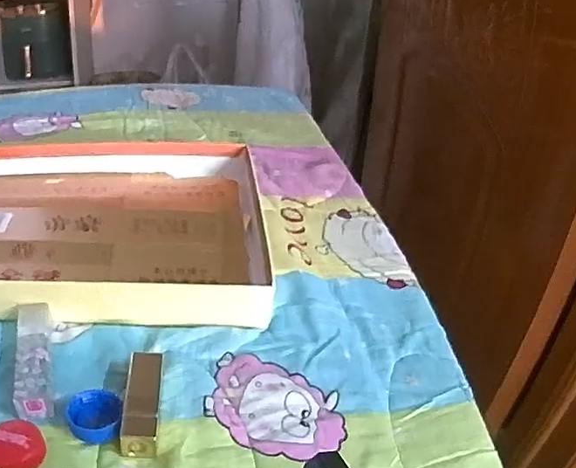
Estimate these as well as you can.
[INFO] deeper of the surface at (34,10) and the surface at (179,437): the surface at (34,10)
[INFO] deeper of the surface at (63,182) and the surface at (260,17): the surface at (260,17)
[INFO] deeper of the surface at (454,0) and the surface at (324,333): the surface at (454,0)
